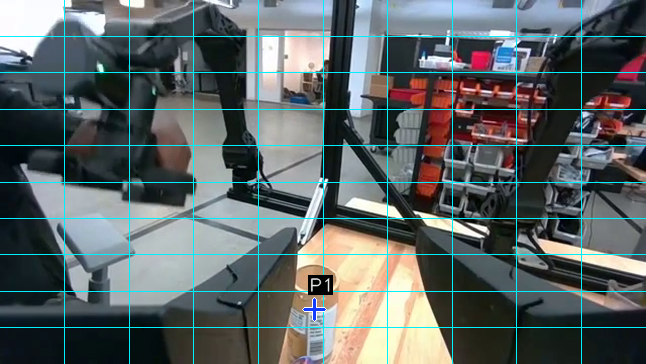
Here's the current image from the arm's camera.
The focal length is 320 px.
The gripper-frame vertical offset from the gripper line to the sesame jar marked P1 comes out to 20.2 centimeters down.
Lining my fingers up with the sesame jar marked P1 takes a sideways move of 2.2 centimeters to the left.
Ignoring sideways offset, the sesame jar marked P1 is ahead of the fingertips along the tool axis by 19.2 centimeters.
